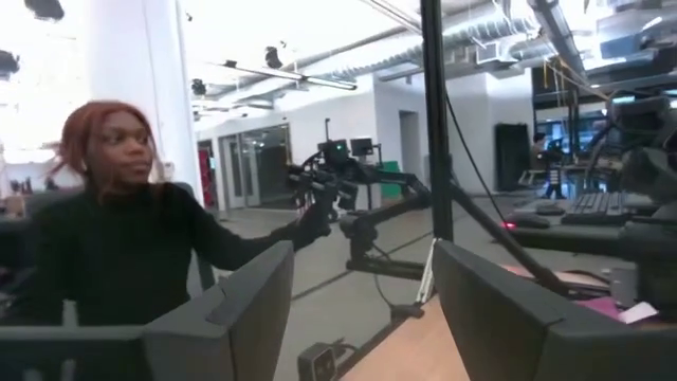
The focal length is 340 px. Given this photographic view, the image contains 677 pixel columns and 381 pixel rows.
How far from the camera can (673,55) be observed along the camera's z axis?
4162mm

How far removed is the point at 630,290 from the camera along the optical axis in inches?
23.67

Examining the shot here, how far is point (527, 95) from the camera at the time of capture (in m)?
4.711

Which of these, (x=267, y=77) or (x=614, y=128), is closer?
(x=614, y=128)

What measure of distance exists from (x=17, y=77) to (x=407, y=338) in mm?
3928

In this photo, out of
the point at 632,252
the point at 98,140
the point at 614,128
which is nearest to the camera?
the point at 614,128

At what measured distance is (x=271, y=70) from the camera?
199.34 inches

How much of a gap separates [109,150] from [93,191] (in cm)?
10.7

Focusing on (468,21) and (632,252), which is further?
(468,21)

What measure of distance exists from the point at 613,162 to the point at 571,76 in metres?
5.111

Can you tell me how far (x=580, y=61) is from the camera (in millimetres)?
4425

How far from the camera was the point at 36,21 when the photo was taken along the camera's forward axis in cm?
291.5

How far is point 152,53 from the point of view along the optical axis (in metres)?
2.792

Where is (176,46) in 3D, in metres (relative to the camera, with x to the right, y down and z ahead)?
(-1.337, -1.222, 2.847)

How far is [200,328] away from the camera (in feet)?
0.182

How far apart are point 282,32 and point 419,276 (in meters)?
4.489

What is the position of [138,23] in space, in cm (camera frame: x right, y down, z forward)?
(-160.7, -136.5, 275.4)

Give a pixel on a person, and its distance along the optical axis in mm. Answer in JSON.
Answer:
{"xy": [116, 233], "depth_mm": 792}
